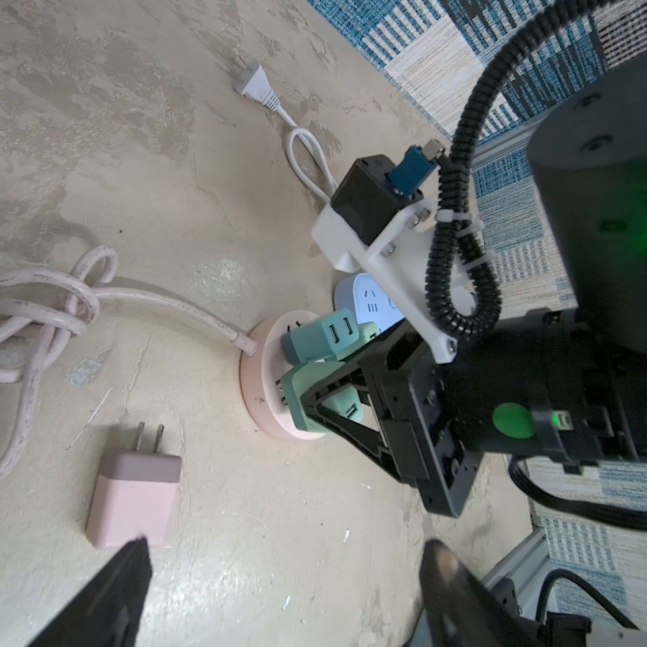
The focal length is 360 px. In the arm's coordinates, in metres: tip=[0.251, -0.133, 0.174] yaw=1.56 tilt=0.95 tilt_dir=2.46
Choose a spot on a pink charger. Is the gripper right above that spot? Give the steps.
Pink charger: at (136, 486)
Going straight down, the gripper lands at: (109, 461)
Gap right in the image ≈ 0.013 m
Gap up in the image ≈ -0.013 m
Image right, in the arm's axes = (cos(yaw), sin(yaw)) = (cos(1.56), sin(1.56)) = (0.011, 1.000)
Image up, in the arm's axes = (-sin(yaw), cos(yaw)) = (-1.000, 0.011)
Move = gap right * image right + gap up * image up = 0.013 * (0.011, 1.000) + (-0.013) * (-1.000, 0.011) = (0.013, 0.013) m
New position = tip + move = (0.251, -0.133) + (0.013, 0.013) = (0.264, -0.120) m
Length of the move = sqrt(0.013^2 + 0.013^2) = 0.018 m
Lined up (within 0.02 m)? 0.018 < 0.02, so yes
